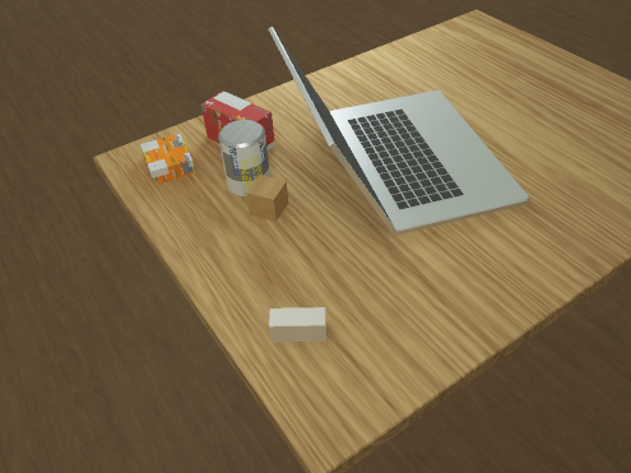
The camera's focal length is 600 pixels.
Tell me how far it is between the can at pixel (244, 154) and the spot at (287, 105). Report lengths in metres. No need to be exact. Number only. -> 0.30
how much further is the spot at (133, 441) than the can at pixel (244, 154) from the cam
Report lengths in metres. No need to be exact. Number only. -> 0.77
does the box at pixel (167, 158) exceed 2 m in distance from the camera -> no
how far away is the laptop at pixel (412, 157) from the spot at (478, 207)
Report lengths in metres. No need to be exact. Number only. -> 0.16
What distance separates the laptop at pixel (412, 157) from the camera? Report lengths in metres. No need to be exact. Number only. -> 1.04
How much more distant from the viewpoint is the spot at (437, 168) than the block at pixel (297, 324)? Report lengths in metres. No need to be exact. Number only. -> 0.25
